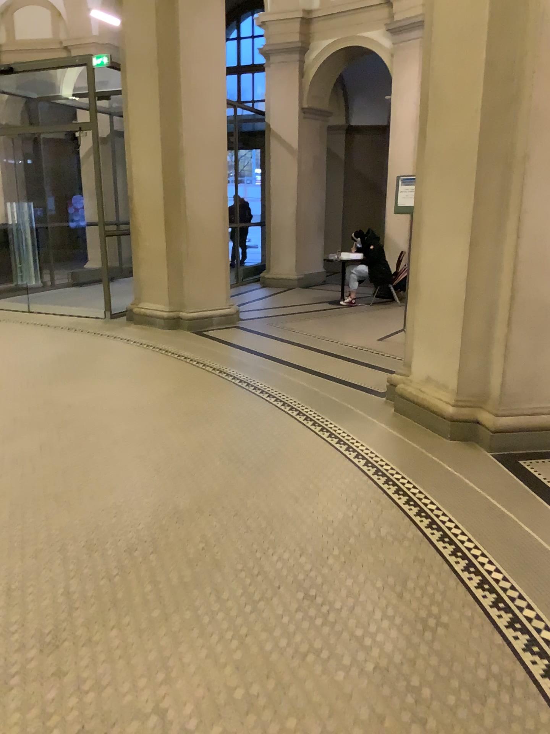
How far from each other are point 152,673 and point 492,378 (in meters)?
2.75

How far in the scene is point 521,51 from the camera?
3.42 metres

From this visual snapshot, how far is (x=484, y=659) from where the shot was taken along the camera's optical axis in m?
2.08

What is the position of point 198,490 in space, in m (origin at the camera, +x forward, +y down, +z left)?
(3.32, 0.72, 0.42)

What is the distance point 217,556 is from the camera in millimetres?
2693

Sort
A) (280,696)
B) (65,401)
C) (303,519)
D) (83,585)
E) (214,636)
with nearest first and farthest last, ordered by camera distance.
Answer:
(280,696) → (214,636) → (83,585) → (303,519) → (65,401)

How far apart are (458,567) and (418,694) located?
0.76 m

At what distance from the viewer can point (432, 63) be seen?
3.97m

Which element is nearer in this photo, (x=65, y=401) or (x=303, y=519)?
(x=303, y=519)

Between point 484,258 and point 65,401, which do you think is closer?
point 484,258

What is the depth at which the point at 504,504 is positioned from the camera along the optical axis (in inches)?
123

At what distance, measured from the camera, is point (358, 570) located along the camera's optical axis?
101 inches

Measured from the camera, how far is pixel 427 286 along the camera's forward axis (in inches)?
170

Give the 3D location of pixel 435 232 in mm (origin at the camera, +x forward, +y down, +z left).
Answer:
(4172, -870, -1111)

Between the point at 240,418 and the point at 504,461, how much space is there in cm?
179

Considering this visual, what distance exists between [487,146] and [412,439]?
1880 millimetres

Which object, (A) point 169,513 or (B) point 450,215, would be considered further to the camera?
(B) point 450,215

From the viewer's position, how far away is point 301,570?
2.58m

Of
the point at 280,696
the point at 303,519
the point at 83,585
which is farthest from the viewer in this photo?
the point at 303,519

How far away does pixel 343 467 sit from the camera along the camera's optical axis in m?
3.61

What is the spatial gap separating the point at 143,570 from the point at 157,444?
140cm

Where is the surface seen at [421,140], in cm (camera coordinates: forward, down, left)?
(432, -155, -105)

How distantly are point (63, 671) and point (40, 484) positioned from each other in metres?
1.50
